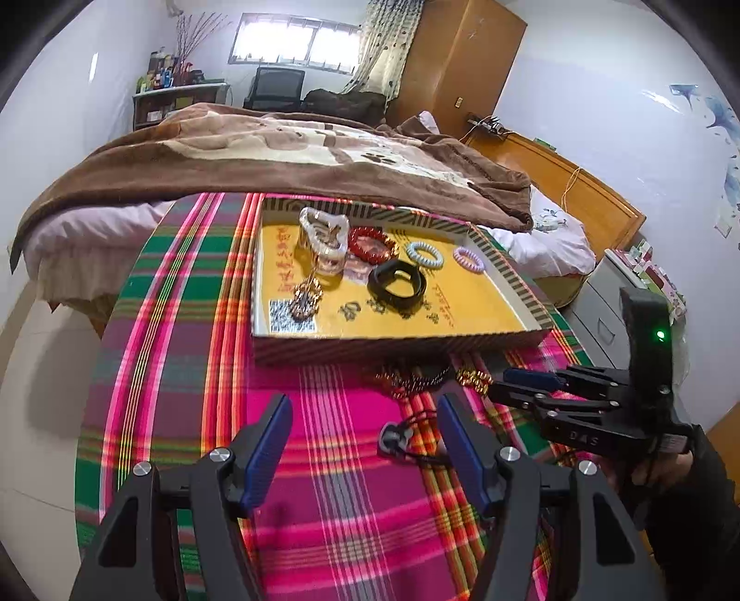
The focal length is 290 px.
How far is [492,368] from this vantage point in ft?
0.867

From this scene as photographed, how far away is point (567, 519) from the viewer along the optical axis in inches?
2.01

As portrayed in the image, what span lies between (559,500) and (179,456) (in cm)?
19.3

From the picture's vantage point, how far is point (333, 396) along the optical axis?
19.9cm

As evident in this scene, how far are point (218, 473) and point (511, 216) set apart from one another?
3.738 ft

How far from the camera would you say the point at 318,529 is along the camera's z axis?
13.2 cm

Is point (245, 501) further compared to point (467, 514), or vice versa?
point (467, 514)

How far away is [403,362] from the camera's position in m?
0.236

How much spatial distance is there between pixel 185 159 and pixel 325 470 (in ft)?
2.378

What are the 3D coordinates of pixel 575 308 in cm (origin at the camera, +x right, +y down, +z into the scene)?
(86.0, -6.3, 94.5)

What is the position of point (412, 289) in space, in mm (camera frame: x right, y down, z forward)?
(51, -38, 310)

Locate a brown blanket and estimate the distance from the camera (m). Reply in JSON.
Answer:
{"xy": [277, 153], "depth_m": 0.687}

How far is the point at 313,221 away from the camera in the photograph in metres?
0.297

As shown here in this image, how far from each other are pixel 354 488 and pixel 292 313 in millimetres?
151

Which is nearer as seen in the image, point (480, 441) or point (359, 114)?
point (480, 441)

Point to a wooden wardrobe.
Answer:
(462,60)

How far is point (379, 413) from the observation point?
19.9 centimetres

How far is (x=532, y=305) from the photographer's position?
1.062 ft

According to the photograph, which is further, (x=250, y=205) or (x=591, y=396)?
(x=250, y=205)

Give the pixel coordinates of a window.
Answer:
(297, 38)
